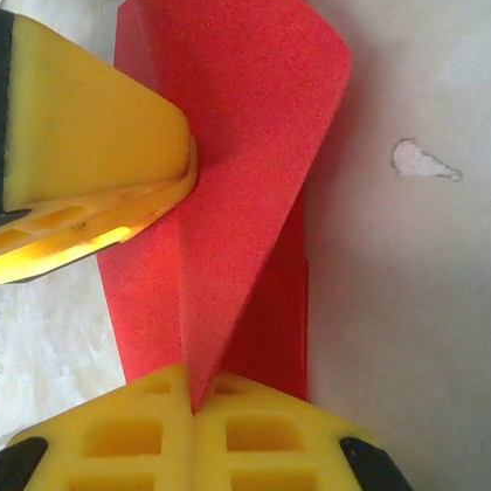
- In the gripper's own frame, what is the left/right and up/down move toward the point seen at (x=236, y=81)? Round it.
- Right by 1 centimetre; up by 6 centimetres
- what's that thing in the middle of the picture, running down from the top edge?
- it's a red, angular thing with a speckled surface and a pointed lower end.
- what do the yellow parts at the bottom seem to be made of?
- molded plastic or rubber
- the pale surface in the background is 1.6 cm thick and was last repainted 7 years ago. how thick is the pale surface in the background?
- it's 1.6 cm thick.
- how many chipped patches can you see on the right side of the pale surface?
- there's one chipped patch.
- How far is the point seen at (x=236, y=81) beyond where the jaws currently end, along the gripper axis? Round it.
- 3 centimetres
